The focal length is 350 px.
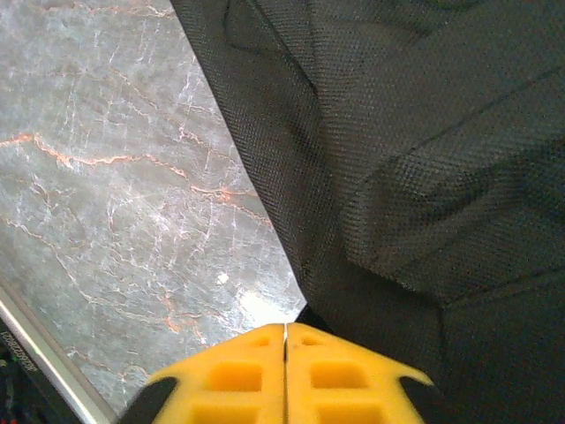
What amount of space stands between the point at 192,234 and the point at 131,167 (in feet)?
0.251

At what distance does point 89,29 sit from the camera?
11.29 inches

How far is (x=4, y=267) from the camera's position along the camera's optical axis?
307 mm

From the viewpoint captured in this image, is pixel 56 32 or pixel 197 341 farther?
pixel 56 32

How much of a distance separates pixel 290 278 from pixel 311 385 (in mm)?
159

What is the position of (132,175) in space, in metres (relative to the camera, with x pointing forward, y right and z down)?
(0.265, -0.118, -0.026)

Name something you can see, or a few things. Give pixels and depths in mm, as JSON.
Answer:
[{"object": "metal edge strip", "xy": [53, 371], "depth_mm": 280}]

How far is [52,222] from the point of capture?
29.0cm

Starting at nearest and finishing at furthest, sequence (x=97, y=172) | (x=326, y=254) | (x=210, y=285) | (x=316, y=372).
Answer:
1. (x=316, y=372)
2. (x=326, y=254)
3. (x=210, y=285)
4. (x=97, y=172)

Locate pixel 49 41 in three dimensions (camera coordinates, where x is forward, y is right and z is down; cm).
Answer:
(30.1, -20.8, -14.8)

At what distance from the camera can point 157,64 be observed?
262 millimetres

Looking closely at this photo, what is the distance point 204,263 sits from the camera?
24.1 centimetres

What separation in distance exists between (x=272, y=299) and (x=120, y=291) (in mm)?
125

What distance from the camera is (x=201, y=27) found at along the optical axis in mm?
126

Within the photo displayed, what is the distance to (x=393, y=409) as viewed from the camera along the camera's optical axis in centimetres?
5.5

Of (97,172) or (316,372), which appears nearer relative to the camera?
(316,372)

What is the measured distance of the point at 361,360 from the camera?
70mm
